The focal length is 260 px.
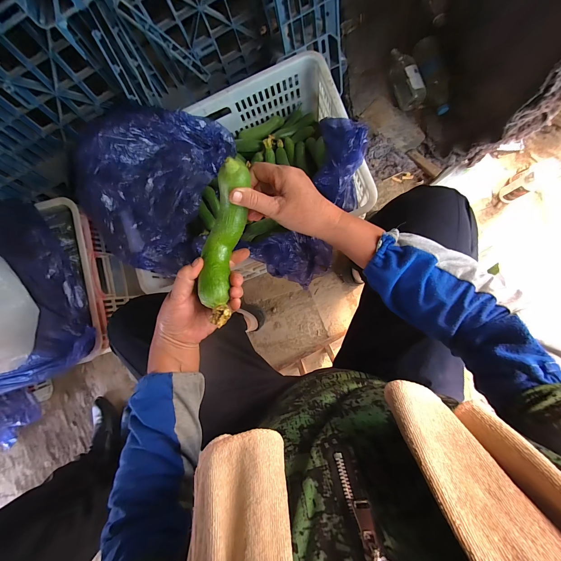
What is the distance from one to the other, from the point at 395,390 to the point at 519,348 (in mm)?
141

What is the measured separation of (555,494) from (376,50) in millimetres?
1099

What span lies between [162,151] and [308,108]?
1.414 ft

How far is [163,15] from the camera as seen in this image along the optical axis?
65.6 centimetres

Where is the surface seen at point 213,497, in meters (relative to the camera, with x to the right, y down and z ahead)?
(-0.044, 0.145, 0.174)

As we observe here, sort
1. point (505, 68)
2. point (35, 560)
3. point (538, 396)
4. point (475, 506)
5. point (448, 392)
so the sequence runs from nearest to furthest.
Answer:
point (475, 506) → point (538, 396) → point (448, 392) → point (35, 560) → point (505, 68)

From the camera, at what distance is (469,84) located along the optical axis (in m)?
0.715

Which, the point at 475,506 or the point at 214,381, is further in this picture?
the point at 214,381

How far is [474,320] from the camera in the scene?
0.283 meters

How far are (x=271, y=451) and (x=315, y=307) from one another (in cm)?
71.6

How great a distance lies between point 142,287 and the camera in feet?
2.124

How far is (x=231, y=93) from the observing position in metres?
0.649

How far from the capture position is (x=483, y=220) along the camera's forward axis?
2.763ft

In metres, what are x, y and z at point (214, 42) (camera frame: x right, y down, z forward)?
(-0.182, -0.660, 0.722)

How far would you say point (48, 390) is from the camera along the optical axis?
105.3 cm

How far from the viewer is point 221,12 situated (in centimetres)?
67.7

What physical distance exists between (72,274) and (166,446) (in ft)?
1.796

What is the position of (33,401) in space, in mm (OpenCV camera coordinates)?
(-886, 434, 934)

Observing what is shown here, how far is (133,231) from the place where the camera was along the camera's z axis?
0.657 m

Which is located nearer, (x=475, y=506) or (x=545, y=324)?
(x=475, y=506)

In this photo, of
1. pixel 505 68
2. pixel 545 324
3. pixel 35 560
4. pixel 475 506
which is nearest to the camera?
pixel 475 506

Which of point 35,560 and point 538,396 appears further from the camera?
point 35,560

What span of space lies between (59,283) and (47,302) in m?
0.050
